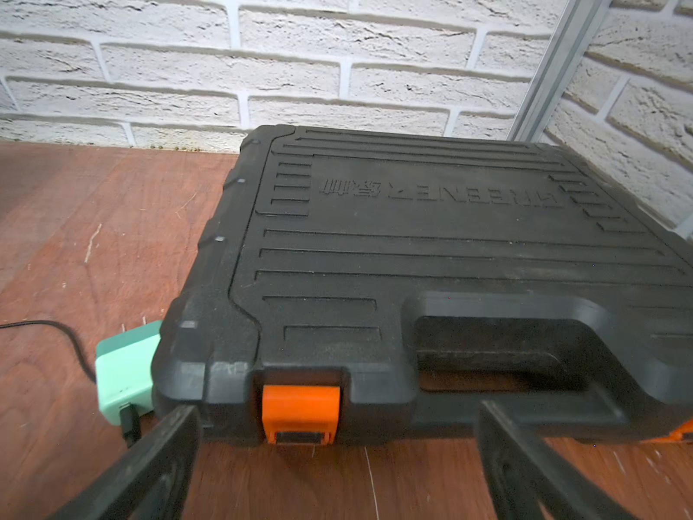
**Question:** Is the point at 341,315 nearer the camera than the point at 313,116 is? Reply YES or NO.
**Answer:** YES

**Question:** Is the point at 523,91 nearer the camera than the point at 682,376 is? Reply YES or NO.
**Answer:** NO

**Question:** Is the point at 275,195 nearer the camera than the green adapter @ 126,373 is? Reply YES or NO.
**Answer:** NO

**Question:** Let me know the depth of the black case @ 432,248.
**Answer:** Roughly 18.8 centimetres

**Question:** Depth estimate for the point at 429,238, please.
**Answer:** Roughly 19.4 centimetres

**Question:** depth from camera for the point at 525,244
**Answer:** Roughly 19.8 centimetres

